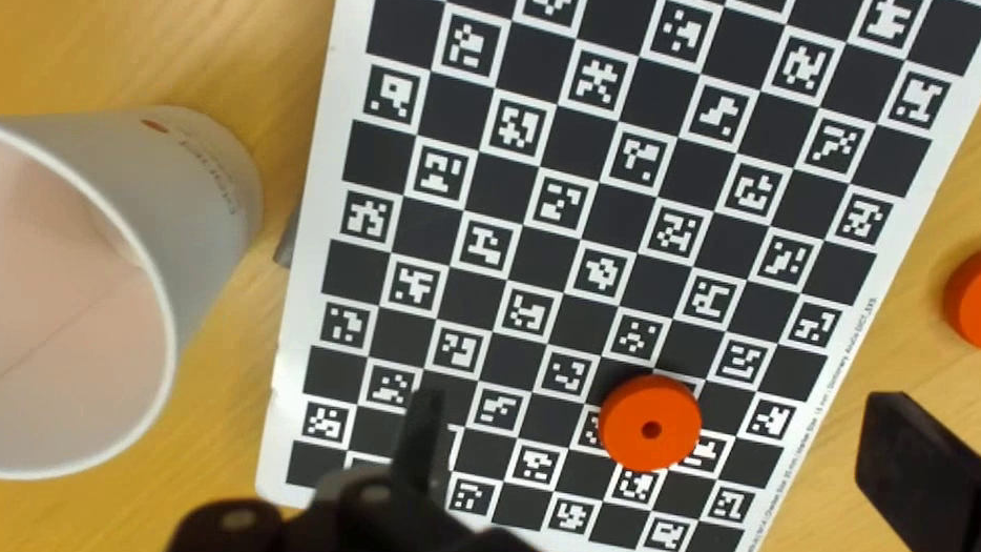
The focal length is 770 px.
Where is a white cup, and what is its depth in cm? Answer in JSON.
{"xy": [43, 234], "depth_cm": 24.3}
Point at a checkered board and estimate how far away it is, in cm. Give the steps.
Pixel: (646, 114)
Endpoints: (310, 158), (901, 259)
Apparent span = sqrt((901 - 310)^2 + (259 - 158)^2) = 600 px
True span: about 19.9 cm
Distance from the camera = focal length * true span / apparent span = 770 * 19.9 / 600 = 25.5 cm
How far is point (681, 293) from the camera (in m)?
0.27
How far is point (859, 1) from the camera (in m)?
0.23
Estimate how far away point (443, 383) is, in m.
0.28
